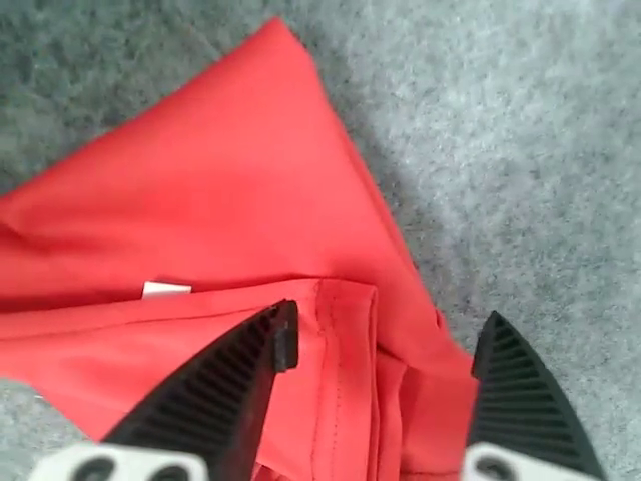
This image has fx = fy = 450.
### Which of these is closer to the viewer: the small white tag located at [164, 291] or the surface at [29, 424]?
The small white tag located at [164, 291] is closest.

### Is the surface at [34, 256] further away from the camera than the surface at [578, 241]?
Nope

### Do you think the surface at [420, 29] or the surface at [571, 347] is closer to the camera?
The surface at [420, 29], by the look of it.

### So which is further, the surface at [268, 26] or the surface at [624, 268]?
The surface at [624, 268], I'd say.

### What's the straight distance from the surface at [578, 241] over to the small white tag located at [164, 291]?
Approximately 14.5cm.

